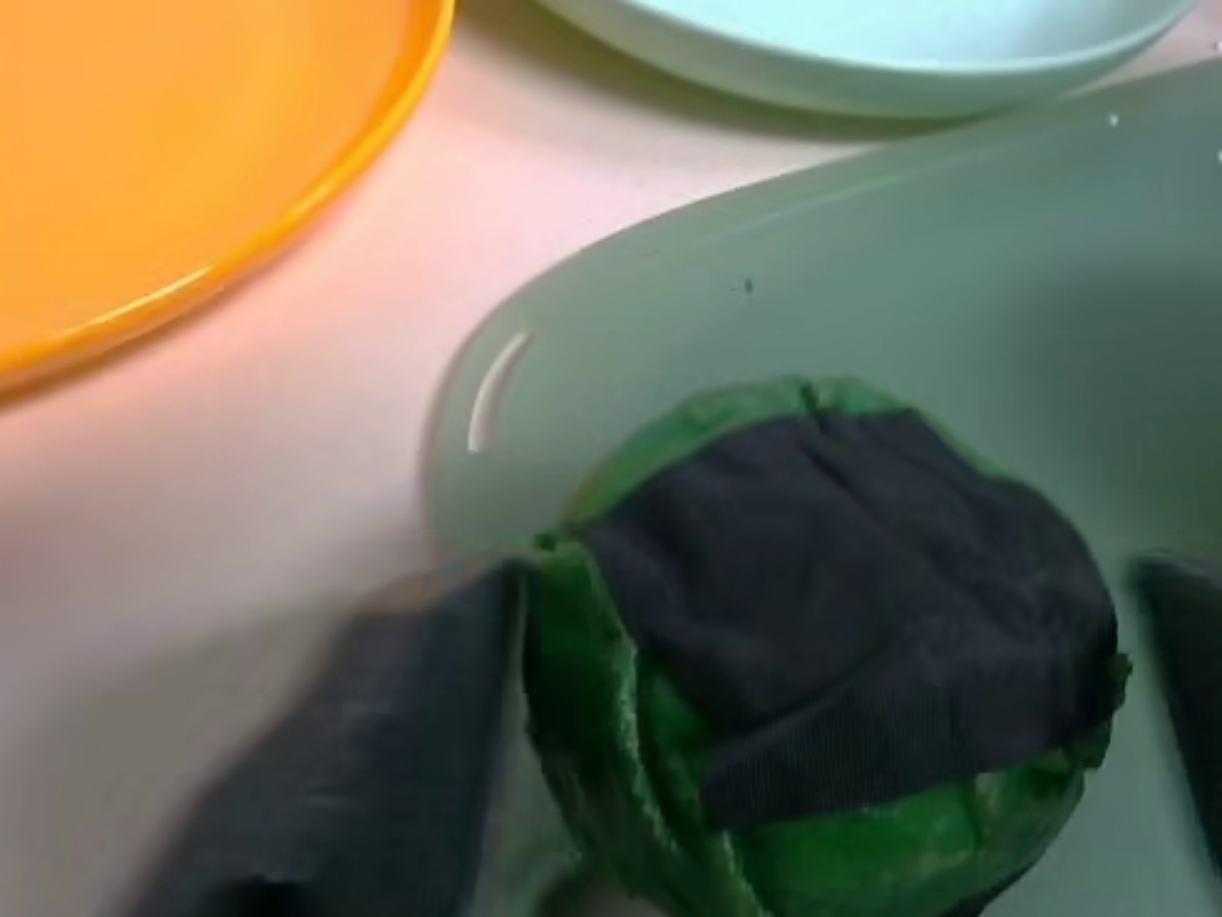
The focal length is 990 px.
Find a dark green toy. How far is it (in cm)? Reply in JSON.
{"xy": [825, 669], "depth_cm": 7.8}
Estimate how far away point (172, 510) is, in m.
0.13
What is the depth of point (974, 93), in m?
0.19
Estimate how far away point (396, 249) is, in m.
0.16
